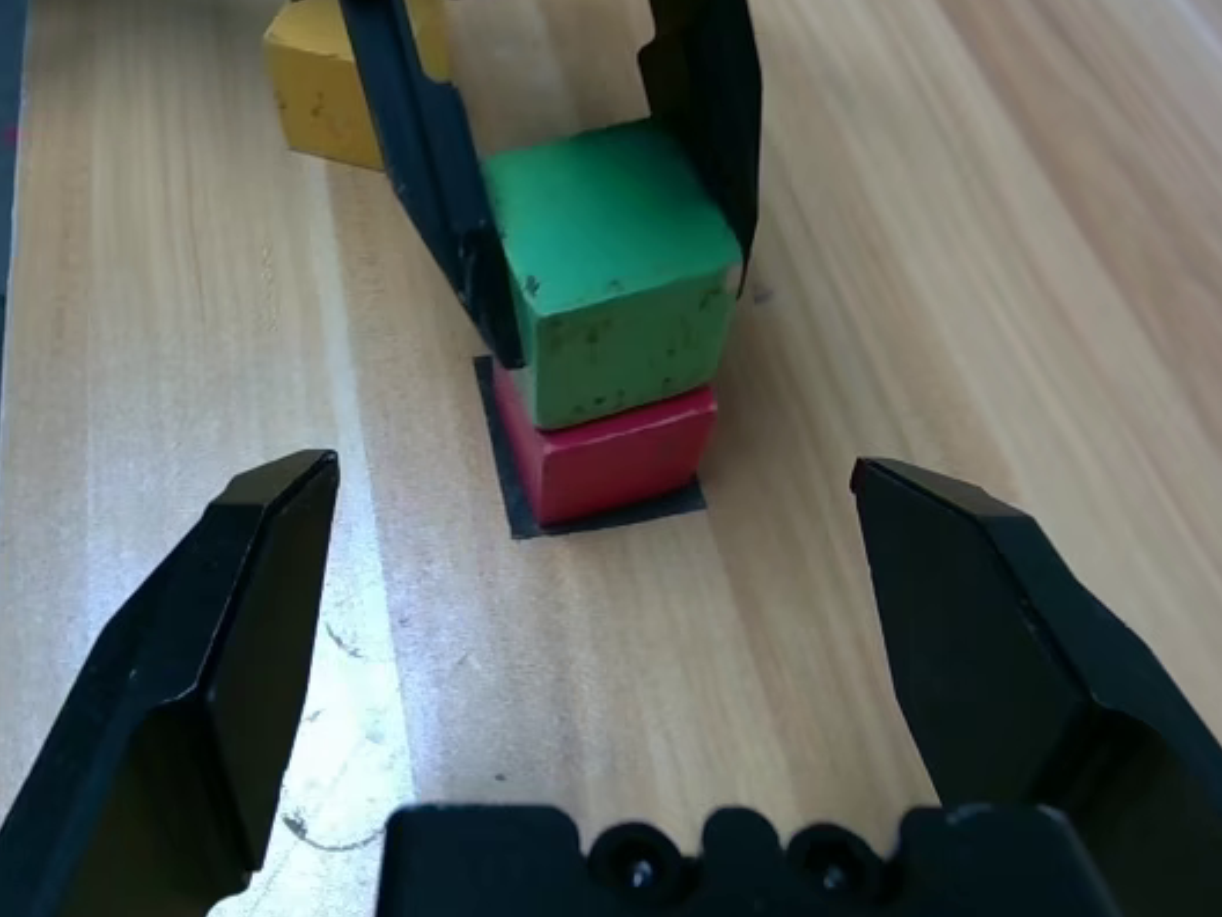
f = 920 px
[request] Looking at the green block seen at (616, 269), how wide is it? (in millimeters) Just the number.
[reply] 43
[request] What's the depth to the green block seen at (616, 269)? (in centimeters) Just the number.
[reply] 16.8
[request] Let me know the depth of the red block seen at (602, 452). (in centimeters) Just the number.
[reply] 20.3
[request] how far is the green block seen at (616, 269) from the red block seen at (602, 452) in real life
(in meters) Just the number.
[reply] 0.049
